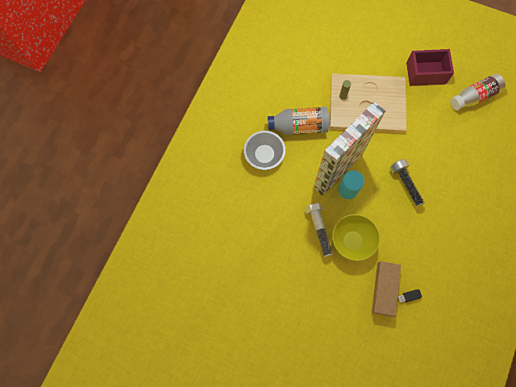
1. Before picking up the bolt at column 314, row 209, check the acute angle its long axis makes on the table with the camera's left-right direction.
75 degrees
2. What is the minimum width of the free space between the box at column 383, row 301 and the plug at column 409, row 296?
0.2 inches
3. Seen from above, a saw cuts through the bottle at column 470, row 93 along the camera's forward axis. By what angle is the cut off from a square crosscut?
27 degrees
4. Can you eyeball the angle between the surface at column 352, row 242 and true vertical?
90 degrees
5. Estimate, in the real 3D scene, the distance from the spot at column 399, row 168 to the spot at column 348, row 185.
4.9 inches
